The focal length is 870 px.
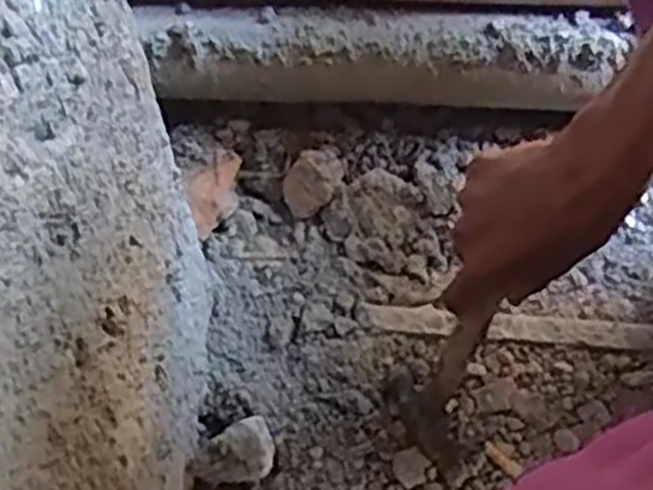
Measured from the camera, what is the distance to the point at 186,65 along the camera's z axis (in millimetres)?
814

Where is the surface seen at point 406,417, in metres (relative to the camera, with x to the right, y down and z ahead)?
(0.064, 0.139, 0.706)

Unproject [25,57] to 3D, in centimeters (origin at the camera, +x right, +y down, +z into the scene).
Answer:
(-11.2, -7.0, 32.5)

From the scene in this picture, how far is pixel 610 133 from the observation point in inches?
18.23

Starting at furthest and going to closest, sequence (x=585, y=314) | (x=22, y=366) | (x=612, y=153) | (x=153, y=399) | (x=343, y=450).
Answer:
(x=585, y=314), (x=343, y=450), (x=153, y=399), (x=612, y=153), (x=22, y=366)

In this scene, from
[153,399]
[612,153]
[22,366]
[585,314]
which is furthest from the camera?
[585,314]

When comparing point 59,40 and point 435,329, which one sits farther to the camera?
point 435,329

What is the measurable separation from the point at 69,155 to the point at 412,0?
51.0 centimetres

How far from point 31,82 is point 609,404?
0.556m

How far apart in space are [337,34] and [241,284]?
245mm

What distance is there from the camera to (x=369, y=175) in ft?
2.670

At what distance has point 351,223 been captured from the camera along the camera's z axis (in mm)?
813

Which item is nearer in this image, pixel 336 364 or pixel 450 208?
pixel 336 364

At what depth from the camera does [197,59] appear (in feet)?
2.661

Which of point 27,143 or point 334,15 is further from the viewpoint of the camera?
point 334,15

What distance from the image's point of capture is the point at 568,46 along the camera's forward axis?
0.783m

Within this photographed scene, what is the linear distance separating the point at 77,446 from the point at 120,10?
229 mm

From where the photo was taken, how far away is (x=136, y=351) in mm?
518

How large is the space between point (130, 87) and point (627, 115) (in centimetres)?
27.2

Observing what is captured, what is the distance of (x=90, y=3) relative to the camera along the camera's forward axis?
1.373 ft

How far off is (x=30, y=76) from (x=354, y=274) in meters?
0.486

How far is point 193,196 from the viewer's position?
2.610 ft

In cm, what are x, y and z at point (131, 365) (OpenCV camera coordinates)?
(-11.4, 7.1, 51.1)
